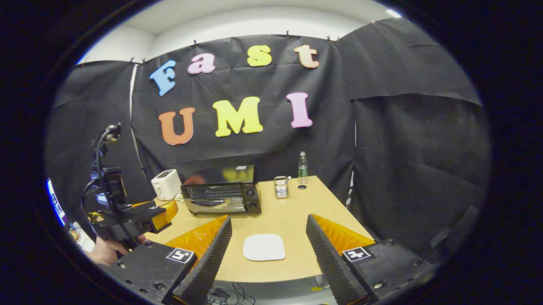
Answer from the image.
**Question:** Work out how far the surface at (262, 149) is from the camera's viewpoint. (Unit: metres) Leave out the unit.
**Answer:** 1.131

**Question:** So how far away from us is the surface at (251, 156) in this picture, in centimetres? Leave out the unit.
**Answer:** 113.3

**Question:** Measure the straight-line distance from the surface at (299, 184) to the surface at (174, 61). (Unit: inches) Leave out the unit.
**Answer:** 60.6

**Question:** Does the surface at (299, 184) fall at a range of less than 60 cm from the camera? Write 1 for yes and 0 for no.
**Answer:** 0

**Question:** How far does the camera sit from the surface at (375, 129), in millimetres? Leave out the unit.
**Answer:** 892

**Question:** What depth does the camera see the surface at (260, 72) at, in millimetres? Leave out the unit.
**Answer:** 1035

